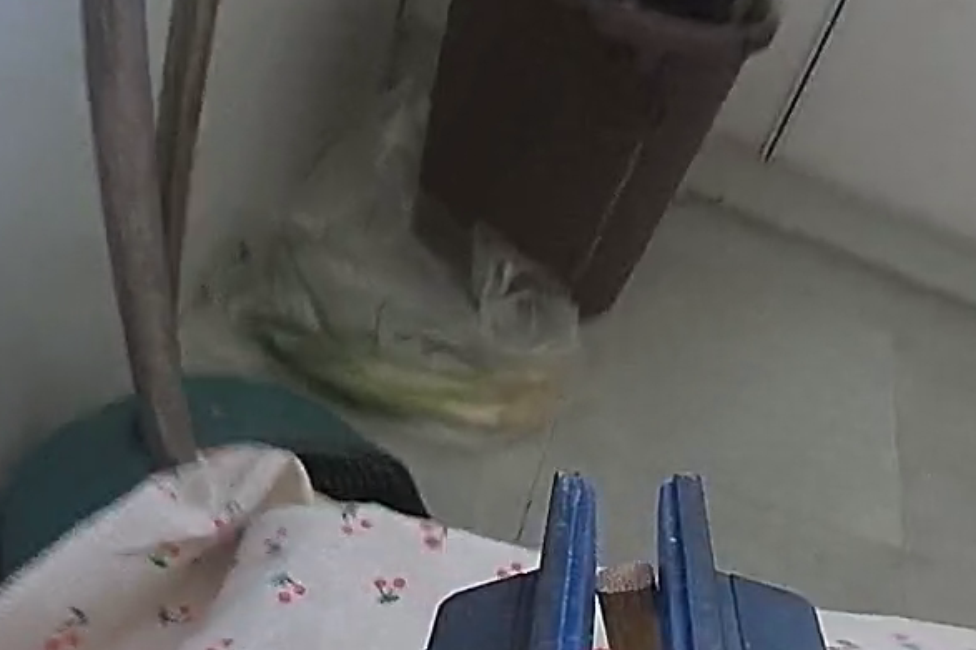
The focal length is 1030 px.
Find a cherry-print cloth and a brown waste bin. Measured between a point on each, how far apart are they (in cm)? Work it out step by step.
Cherry-print cloth: at (177, 607), depth ≈ 29.4 cm
Brown waste bin: at (601, 37), depth ≈ 68.3 cm
Difference in the image plane ≈ 28.9 cm
Depth difference = 68.3 - 29.4 = 38.9 cm
Straight-line distance = sqrt(difference in the image plane^2 + depth difference^2) = sqrt(28.9^2 + 38.9^2) = 48.5 cm
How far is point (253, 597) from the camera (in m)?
0.30
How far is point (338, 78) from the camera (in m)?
0.85
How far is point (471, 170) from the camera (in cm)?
77.9
